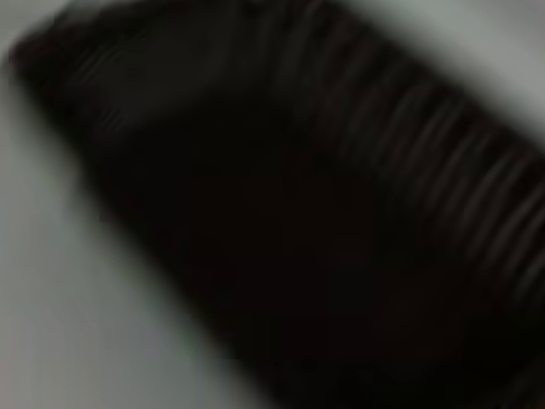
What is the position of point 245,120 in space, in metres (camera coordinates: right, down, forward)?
(-0.017, -0.053, 0.538)

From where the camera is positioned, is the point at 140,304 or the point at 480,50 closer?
the point at 140,304

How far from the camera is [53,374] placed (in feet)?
1.379

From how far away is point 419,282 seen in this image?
0.469 metres

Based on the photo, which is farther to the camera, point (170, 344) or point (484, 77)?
point (484, 77)

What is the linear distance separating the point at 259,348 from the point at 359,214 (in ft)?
0.360

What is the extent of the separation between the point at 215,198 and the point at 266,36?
0.128m

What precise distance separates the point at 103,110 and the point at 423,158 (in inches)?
7.71

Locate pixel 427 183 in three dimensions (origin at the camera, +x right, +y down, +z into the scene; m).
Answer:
(0.091, -0.013, 0.505)

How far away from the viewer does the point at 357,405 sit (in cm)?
41.9

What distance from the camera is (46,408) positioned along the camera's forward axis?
0.409 m

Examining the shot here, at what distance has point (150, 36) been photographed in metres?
0.532

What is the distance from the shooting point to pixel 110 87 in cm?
52.6

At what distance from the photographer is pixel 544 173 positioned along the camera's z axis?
0.488m

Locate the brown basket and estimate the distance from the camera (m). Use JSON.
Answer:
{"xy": [325, 270], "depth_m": 0.470}

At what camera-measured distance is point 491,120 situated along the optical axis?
0.501m

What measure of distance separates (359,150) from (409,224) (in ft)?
0.193
